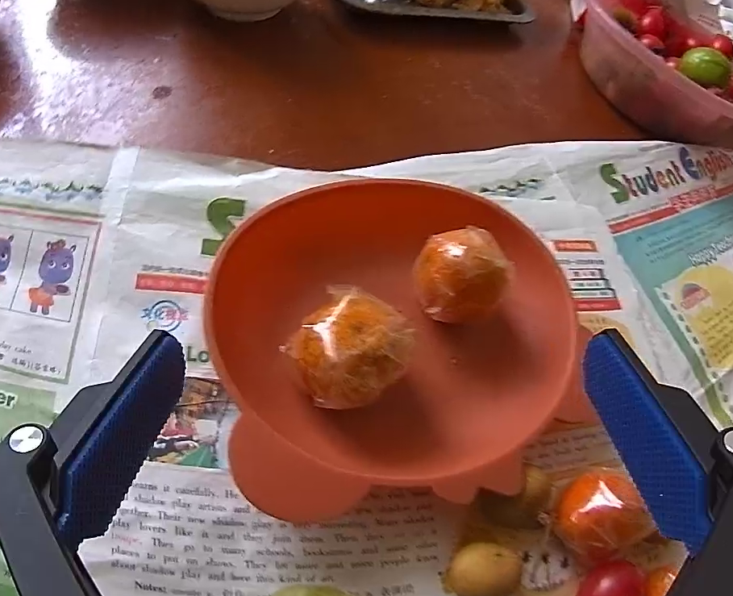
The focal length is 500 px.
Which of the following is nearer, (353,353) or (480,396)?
(353,353)

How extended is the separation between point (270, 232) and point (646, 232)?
24.3 centimetres

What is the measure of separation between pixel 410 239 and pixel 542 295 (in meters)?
0.07

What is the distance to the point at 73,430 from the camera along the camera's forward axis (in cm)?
7.6

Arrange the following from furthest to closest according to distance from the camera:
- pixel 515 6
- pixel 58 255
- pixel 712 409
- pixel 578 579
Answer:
1. pixel 515 6
2. pixel 712 409
3. pixel 58 255
4. pixel 578 579

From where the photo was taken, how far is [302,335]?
0.18 meters

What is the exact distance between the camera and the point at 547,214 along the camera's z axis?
0.907ft

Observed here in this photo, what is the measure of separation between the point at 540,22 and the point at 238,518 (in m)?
0.50

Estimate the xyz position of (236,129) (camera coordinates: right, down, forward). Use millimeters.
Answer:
(-74, -93, 263)

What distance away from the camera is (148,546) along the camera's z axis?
15.1cm

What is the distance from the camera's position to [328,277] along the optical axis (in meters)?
0.22

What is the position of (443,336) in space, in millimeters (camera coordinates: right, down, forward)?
(34, 18, 221)

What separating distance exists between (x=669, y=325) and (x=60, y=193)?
0.34 meters

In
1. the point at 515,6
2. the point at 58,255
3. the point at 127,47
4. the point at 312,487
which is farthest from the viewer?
the point at 515,6

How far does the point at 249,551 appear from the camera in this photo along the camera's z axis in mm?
160

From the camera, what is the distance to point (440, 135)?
29.8cm

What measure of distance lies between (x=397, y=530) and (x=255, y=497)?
0.06 m

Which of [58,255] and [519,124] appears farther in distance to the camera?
[519,124]

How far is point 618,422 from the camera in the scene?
96 millimetres

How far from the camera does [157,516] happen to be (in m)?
0.16

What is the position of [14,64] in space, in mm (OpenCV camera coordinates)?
(-245, -144, 250)

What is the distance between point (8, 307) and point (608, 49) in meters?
0.44

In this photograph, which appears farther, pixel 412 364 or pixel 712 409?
pixel 712 409
